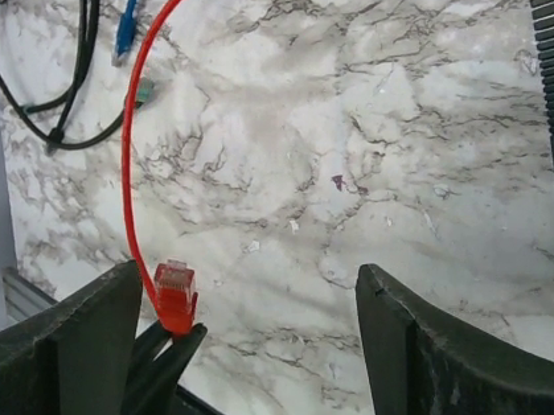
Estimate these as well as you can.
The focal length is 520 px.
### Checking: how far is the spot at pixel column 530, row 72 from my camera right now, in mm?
218 millimetres.

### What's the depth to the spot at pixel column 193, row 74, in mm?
365 millimetres.

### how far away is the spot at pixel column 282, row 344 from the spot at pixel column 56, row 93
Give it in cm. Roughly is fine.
35 centimetres.

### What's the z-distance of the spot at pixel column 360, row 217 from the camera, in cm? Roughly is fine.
29 centimetres.

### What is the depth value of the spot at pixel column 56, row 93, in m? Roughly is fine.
0.51 metres.

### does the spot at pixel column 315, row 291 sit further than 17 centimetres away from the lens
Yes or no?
Yes.

